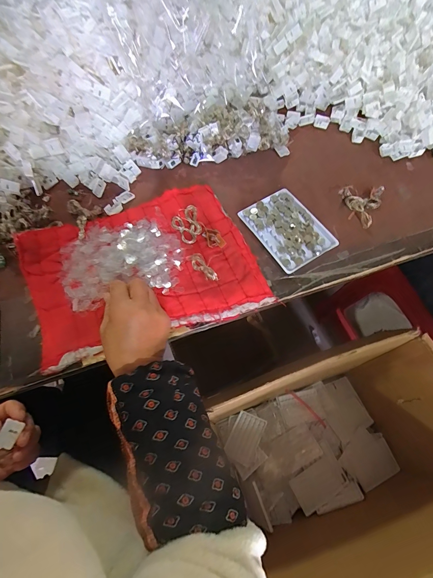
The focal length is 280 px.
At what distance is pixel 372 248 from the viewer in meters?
0.413

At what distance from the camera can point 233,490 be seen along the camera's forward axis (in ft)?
0.946

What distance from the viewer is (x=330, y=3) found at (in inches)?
21.33

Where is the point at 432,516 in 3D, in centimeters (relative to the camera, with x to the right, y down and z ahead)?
(41.6, 43.7, 54.7)

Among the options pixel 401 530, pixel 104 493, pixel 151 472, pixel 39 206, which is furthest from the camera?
pixel 401 530

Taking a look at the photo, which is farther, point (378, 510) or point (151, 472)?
point (378, 510)

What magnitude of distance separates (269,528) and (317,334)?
2.067ft

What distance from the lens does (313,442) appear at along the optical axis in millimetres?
811

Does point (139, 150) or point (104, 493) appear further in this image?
point (139, 150)

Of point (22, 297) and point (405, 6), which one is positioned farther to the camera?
point (405, 6)

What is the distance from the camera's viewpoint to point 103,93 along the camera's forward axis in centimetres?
47.2

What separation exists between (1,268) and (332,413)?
2.996 feet

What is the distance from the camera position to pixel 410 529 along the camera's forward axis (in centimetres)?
53.9

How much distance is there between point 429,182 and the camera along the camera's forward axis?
18.25 inches

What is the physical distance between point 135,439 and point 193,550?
0.104 m

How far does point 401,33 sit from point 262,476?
1.002 metres

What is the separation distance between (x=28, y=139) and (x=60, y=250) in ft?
0.681

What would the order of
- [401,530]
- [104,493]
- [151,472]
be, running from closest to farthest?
[151,472], [104,493], [401,530]

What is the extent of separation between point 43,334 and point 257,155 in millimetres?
427

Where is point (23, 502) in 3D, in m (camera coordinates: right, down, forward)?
(-0.158, 0.174, 0.231)

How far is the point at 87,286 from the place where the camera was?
401mm

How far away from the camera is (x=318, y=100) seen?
544 millimetres

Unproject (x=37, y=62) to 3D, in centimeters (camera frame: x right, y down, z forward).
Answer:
(-28.7, -36.3, 45.5)
